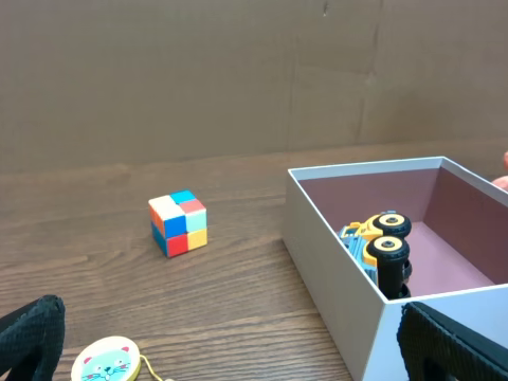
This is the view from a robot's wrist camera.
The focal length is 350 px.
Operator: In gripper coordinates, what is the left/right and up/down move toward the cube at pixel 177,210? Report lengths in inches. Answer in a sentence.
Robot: The sideways and vertical offset from the gripper's axis to the cube at pixel 177,210 is 2.4 inches to the left and 4.3 inches down.
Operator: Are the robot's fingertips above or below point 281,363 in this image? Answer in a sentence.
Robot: In the image, the robot's fingertips are above point 281,363.
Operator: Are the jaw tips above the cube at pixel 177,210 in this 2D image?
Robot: No.
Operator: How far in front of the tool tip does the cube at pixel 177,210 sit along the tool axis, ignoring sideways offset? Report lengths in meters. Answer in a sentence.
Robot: Along where the gripper points, the separation between its tips and the cube at pixel 177,210 is 0.253 meters.
